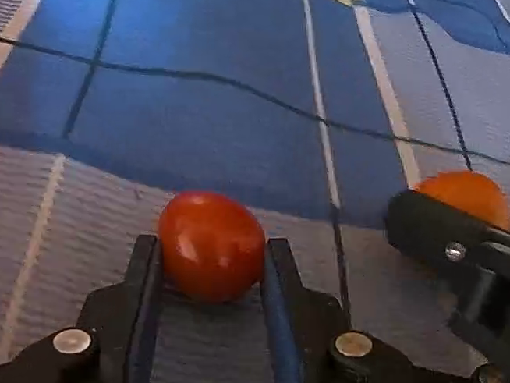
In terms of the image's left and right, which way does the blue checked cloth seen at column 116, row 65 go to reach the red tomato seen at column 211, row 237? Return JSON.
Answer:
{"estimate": "right"}
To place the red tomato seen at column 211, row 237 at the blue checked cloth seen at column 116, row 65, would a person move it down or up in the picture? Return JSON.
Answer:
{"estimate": "up"}
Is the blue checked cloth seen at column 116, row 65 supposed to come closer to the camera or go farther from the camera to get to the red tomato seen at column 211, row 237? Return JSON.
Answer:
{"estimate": "closer"}
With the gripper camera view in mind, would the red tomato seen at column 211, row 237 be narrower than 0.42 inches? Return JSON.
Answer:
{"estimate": false}
